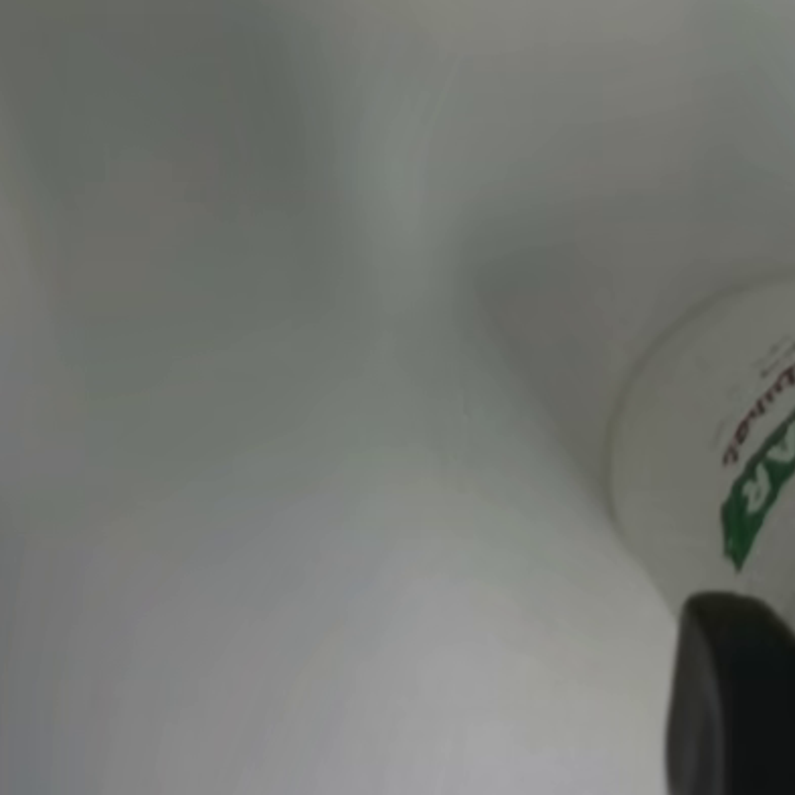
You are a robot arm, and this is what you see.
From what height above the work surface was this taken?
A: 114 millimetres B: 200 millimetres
B: 200 millimetres
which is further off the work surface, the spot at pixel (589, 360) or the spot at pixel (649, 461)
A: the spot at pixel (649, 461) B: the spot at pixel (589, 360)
A: the spot at pixel (649, 461)
